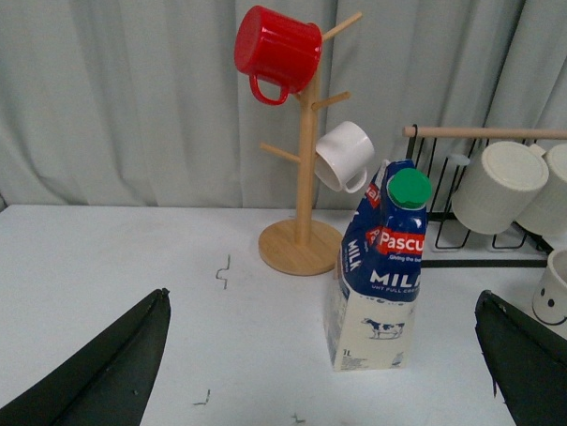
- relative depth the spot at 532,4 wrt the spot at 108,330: 37.6 centimetres
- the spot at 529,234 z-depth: 56.2 centimetres
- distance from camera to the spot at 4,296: 45.4 centimetres
